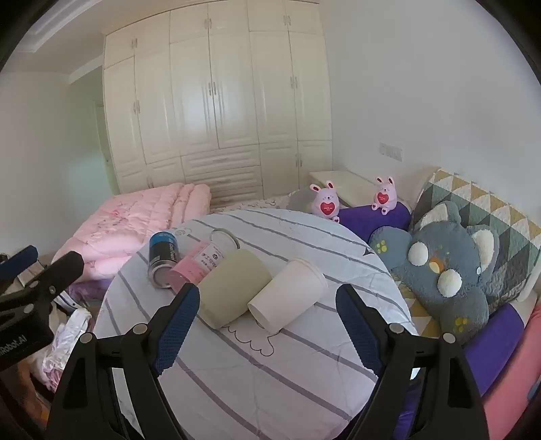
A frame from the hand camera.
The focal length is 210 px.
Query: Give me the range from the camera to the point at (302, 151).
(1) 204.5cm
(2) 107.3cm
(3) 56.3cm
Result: 1
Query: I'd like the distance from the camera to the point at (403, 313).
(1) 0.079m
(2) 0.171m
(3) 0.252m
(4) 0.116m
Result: 3
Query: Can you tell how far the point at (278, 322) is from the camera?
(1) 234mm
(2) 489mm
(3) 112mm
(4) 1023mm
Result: 1
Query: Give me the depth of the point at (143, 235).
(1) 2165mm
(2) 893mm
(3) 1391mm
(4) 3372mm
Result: 2
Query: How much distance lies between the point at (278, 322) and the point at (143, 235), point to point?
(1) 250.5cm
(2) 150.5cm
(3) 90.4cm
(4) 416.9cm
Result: 3
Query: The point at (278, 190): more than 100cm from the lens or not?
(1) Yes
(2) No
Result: 1
